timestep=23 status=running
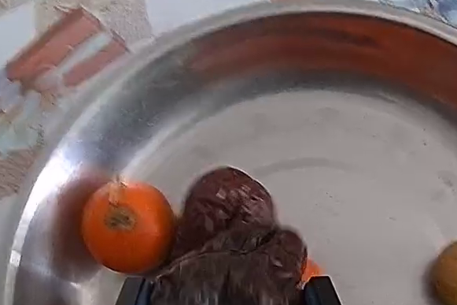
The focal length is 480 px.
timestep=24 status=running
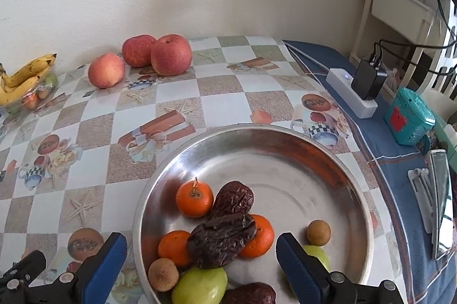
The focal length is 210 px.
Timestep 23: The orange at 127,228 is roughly 0.036 m across.
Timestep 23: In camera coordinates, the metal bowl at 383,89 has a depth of 0.195 m.
